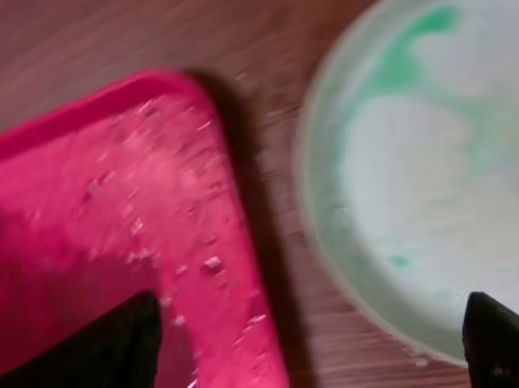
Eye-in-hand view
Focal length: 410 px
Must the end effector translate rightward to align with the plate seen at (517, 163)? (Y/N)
Y
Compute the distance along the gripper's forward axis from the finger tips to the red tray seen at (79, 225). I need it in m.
0.178 m
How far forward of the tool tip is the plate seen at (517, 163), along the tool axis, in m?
0.108 m
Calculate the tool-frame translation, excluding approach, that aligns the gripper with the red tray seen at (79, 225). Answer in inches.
6.8 in left / 3.8 in down
